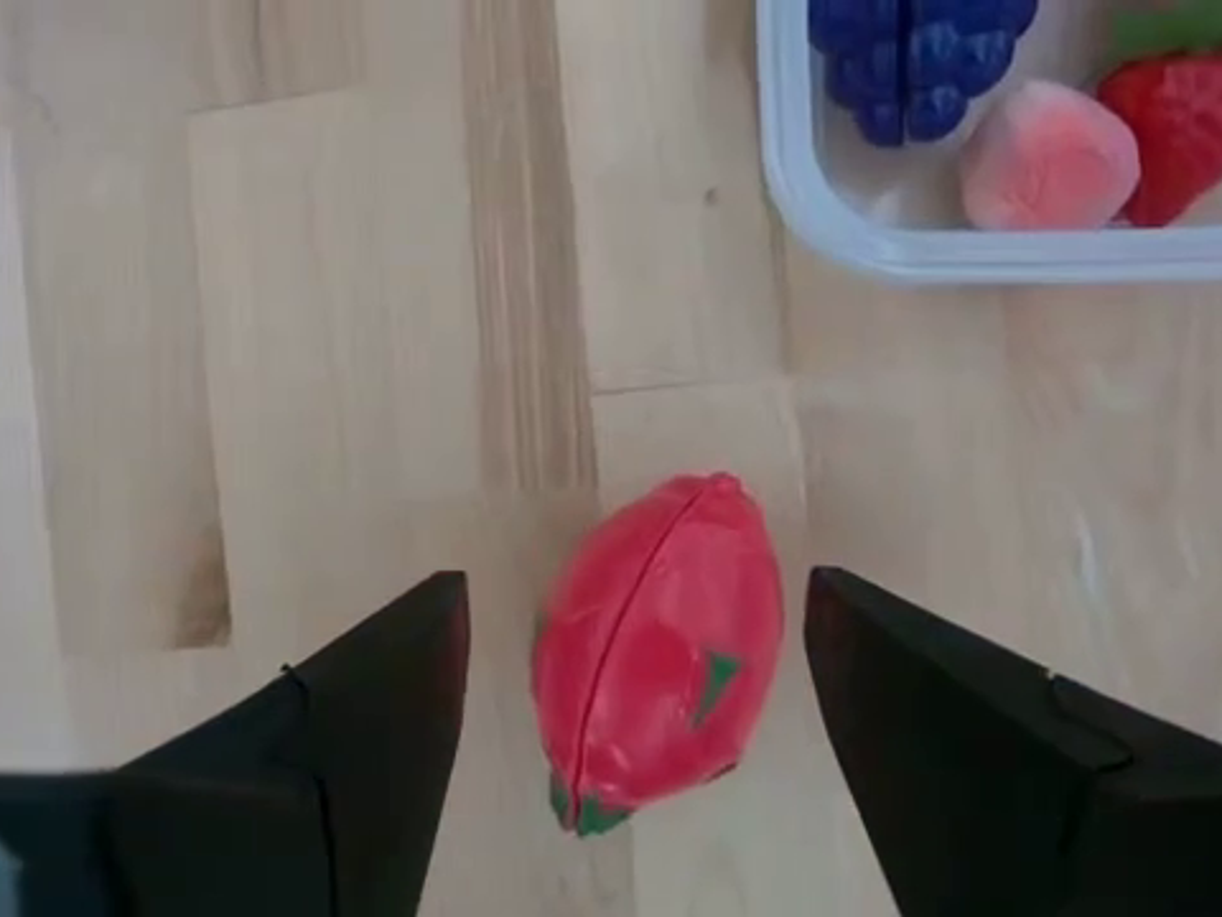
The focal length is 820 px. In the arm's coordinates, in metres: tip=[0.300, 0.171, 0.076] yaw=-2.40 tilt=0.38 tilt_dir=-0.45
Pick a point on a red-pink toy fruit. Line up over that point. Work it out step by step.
Red-pink toy fruit: pixel (660, 648)
Where the gripper would land: (646, 563)
Error right in the image ~ 0.003 m
Error up in the image ~ -0.015 m
Image right, in the arm's axes = (cos(yaw), sin(yaw)) = (cos(-2.40), sin(-2.40)) = (-0.737, -0.675)
Image up, in the arm's axes = (-sin(yaw), cos(yaw)) = (0.675, -0.737)
Move = error right * image right + error up * image up = 0.003 * (-0.737, -0.675) + (-0.015) * (0.675, -0.737) = (-0.012, 0.009) m
Goal = tip + move = (0.300, 0.171) + (-0.012, 0.009) = (0.288, 0.180) m
Distance to move = sqrt((-0.012)**2 + 0.009**2) = 0.015 m
Lined up before the move (within 0.02 m)? 0.015 < 0.02, so yes
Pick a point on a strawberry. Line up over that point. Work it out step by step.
Strawberry: pixel (1197, 108)
Where the gripper would land: (646, 563)
Error right in the image ~ 0.102 m
Error up in the image ~ 0.086 m
Image right, in the arm's axes = (cos(yaw), sin(yaw)) = (cos(-2.40), sin(-2.40)) = (-0.737, -0.675)
Image up, in the arm's axes = (-sin(yaw), cos(yaw)) = (0.675, -0.737)
Move = error right * image right + error up * image up = 0.102 * (-0.737, -0.675) + 0.086 * (0.675, -0.737) = (-0.017, -0.132) m
Goal = tip + move = (0.300, 0.171) + (-0.017, -0.132) = (0.283, 0.039) m
Distance to move = sqrt((-0.017)**2 + (-0.132)**2) = 0.133 m
Lined up before the move (within 0.02 m)? 0.133 >= 0.02, so no
